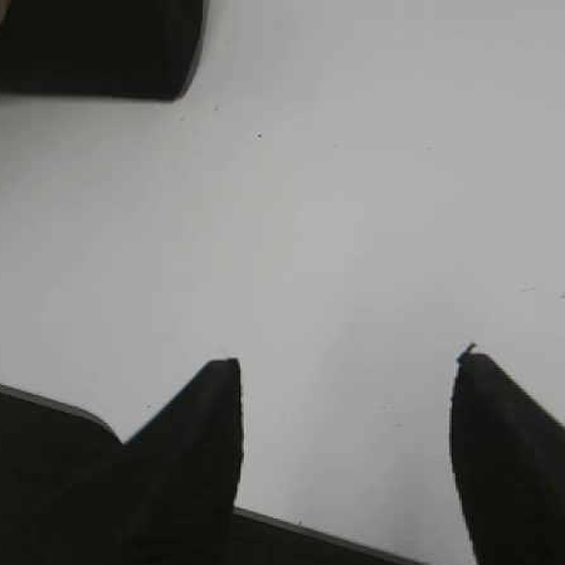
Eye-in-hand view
Input: From the fingertips, how far forward (along the gripper axis) is the black bag seen at (53, 47) in m? Tell me briefly.
Output: Roughly 0.337 m ahead of the tips.
Input: Figure out whether the black bag seen at (53, 47) lies left or right of the hand. Tell me briefly.
Output: Left, no doubt.
Input: From the hand camera, give the black bag seen at (53, 47)'s vertical offset from the gripper centerline. (Unit: m) Tell me briefly.
Output: Looks like 0.043 m up.
